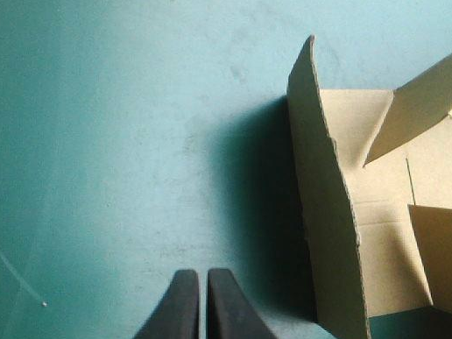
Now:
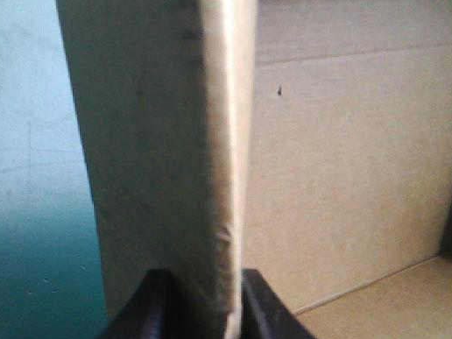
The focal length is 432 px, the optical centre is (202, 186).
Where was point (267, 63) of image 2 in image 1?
out of view
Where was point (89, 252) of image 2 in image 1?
hidden
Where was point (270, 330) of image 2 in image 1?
on the gripper
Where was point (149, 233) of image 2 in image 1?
moved
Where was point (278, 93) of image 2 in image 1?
out of view
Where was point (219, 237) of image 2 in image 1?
moved
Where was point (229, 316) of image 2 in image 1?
moved
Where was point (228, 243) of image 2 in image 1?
moved
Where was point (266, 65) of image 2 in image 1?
out of view
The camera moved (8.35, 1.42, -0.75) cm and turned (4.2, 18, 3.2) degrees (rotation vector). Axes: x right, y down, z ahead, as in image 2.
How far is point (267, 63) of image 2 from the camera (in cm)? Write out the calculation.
In image 1: out of view, so can't triangulate
Estimated depth ≈ 19.5 cm
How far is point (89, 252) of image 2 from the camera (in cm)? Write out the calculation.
In image 1: hidden, so can't triangulate
Estimated depth ≈ 34.9 cm
